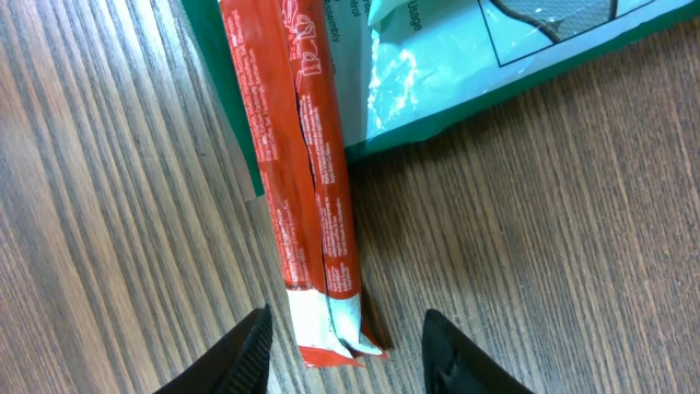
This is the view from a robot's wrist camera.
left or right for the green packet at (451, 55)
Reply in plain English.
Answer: Right, that's it.
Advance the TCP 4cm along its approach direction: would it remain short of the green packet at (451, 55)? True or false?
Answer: false
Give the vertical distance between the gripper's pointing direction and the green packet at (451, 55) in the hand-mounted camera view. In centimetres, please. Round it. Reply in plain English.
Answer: That's 7cm up, gripper frame.
